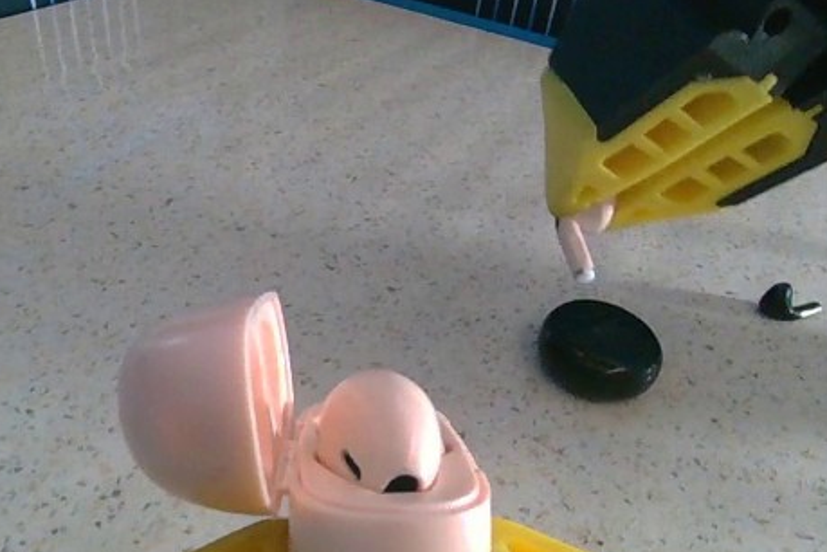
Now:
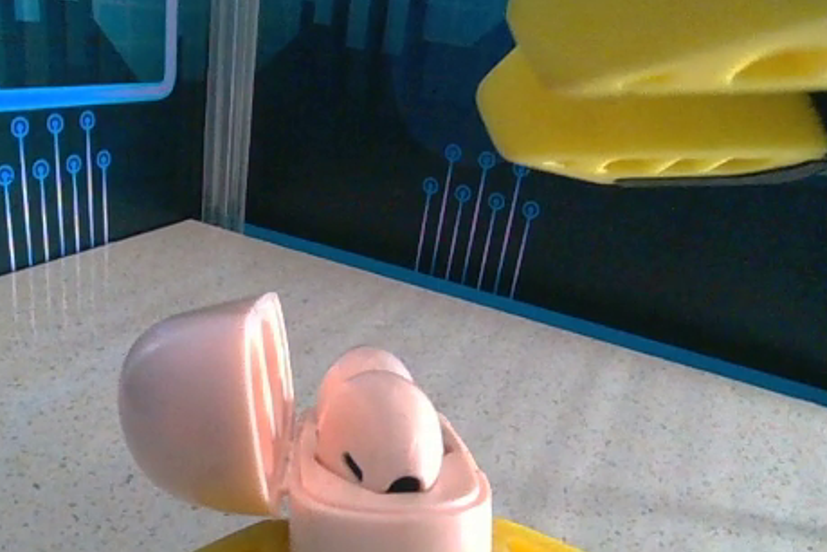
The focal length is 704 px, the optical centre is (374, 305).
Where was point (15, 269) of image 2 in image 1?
[36, 6]
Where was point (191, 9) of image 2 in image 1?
out of view
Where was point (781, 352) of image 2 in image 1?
out of view
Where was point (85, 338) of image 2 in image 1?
[116, 72]
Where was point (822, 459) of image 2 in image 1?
out of view
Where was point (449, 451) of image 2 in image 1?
on the gripper
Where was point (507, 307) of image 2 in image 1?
hidden
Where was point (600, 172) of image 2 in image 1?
moved
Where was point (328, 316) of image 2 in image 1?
[380, 55]
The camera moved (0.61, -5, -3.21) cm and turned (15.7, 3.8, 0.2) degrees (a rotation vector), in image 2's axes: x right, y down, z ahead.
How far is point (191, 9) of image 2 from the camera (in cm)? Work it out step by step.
Same point in image 1: out of view, so can't triangulate
Estimated depth ≈ 73.7 cm
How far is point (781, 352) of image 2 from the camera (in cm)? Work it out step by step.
Same point in image 1: out of view, so can't triangulate
Estimated depth ≈ 63.8 cm
